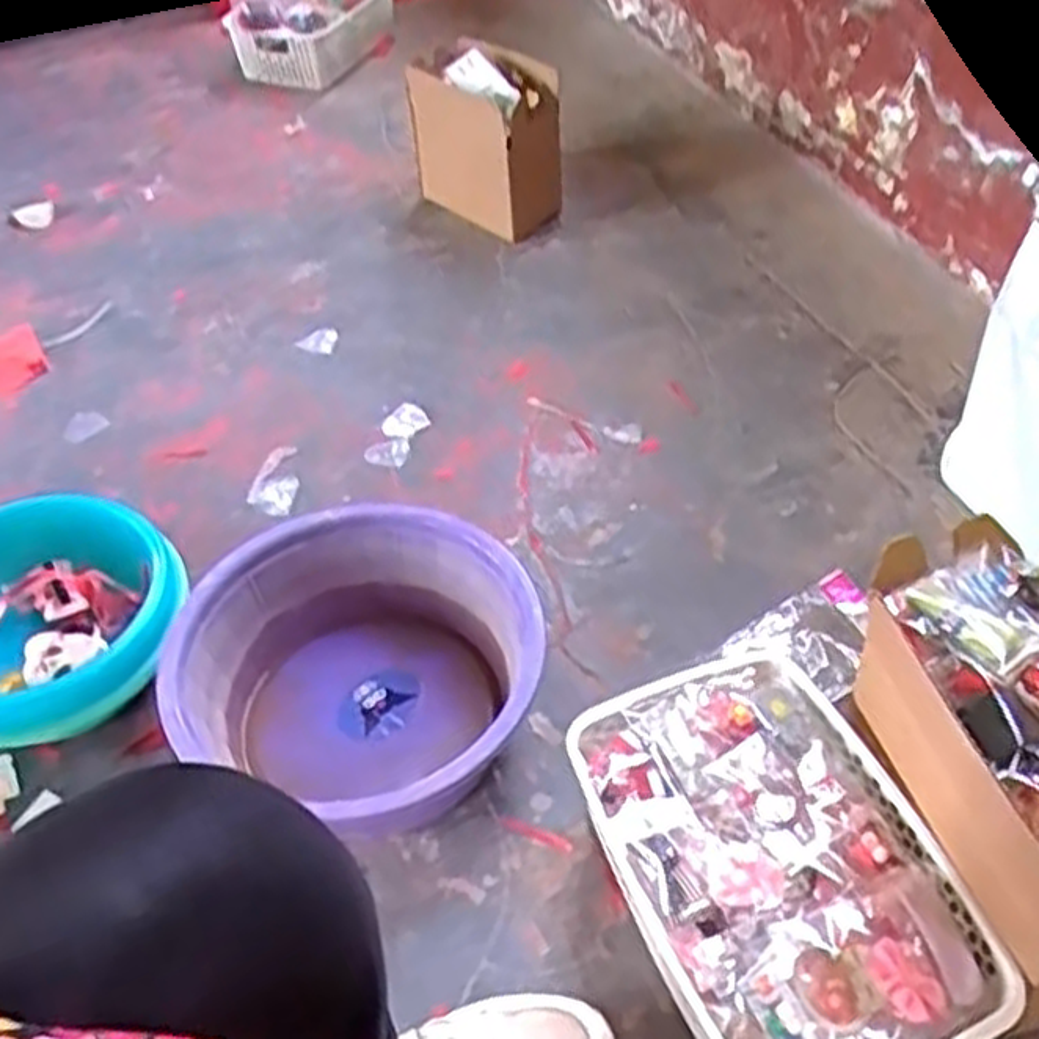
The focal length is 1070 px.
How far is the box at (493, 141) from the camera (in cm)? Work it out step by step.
Edge pixels: (483, 41), (483, 229)
True size ≈ 22.5 cm
Size in the image = 229 − 41 = 188 px
Depth = focal length × true size / size in the image = 1070 × 22.5 / 188 = 128.1 cm
